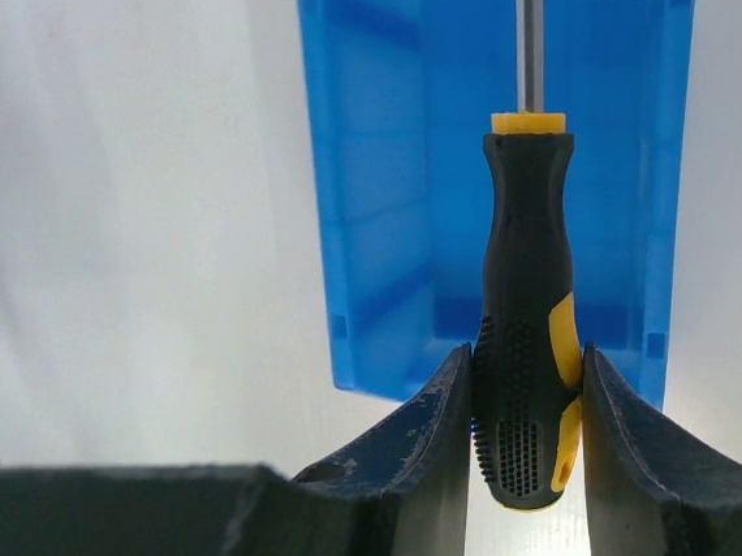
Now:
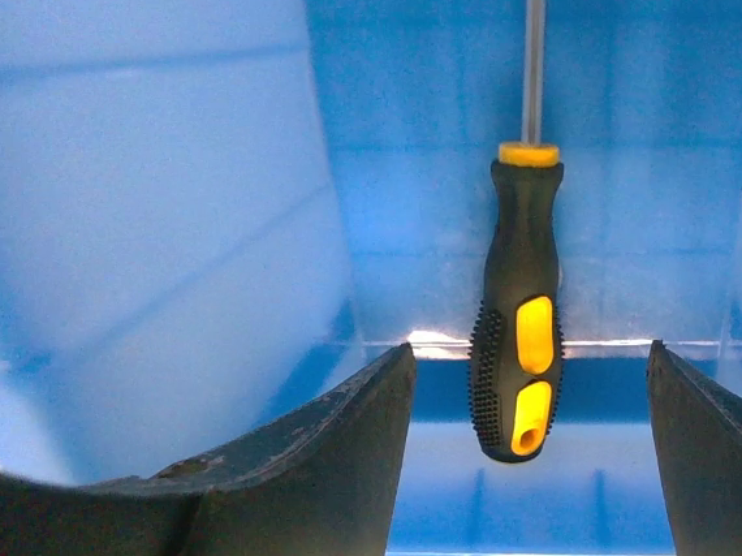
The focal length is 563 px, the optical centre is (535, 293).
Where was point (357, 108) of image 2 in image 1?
[438, 137]
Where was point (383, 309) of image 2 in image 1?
[444, 246]
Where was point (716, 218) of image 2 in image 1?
[622, 194]
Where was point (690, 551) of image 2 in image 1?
on the gripper
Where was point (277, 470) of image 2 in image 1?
on the gripper
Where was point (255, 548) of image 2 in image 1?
on the gripper
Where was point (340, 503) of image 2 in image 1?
on the gripper
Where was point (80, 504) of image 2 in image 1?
on the gripper
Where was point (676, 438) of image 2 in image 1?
on the gripper
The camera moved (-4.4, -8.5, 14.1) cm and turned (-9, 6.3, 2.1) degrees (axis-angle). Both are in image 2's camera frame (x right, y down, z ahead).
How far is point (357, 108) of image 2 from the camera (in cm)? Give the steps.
In image 1: (438, 137)
Lens distortion: small
Corrected for the turn = (438, 137) rotated by (9, -6.3, -2.1) degrees = (357, 36)
Shift in y = 36 − 108 = -72 px
Pixels from centre = 36 − 293 = -257 px
Depth = (focal length × move down − pixels from centre × move ahead) ÷ shift = (563 × (-8.5) − (-257) × 14.1) ÷ (-72) = (-4785.5 − (-3623.7)) ÷ (-72) = -1161.8 ÷ (-72) = 16.1 cm
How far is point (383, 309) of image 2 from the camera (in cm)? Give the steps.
In image 1: (444, 246)
Lens distortion: small
Corrected for the turn = (444, 246) rotated by (9, -6.3, -2.1) degrees = (372, 157)
Shift in y = 157 − 309 = -152 px
Pixels from centre = 157 − 293 = -136 px
Depth = (focal length × move down − pixels from centre × move ahead) ÷ shift = (563 × (-8.5) − (-136) × 14.1) ÷ (-152) = (-4785.5 − (-1917.6)) ÷ (-152) = -2867.9 ÷ (-152) = 18.9 cm
